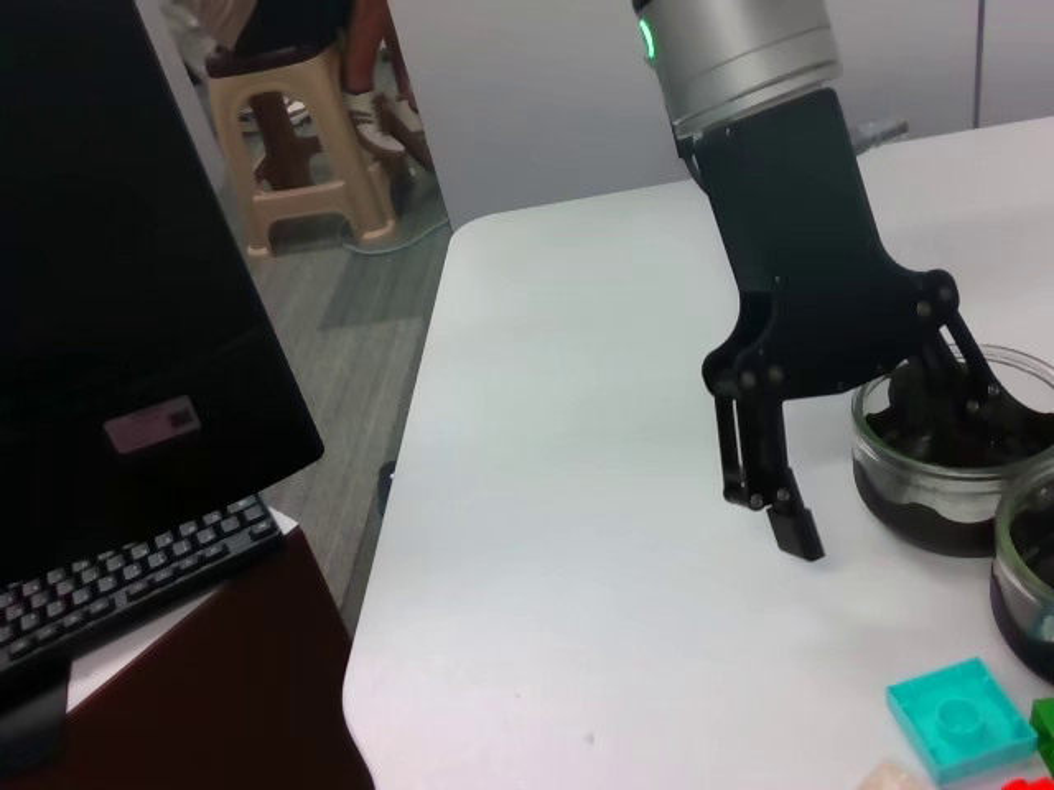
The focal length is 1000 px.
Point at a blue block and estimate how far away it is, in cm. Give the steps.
Pixel: (952, 711)
Opposite edges: (910, 738), (1012, 704)
Apparent size = sqrt((1012 - 910)^2 + (738 - 704)^2) = 108 px
Actual size ≈ 3.2 cm
Depth = focal length * actual size / apparent size = 1000 * 3.2 / 108 = 29.6 cm
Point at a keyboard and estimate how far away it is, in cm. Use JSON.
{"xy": [56, 616], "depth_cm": 70.6}
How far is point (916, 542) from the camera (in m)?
0.365
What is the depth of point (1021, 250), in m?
0.506
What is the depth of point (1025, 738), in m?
0.291
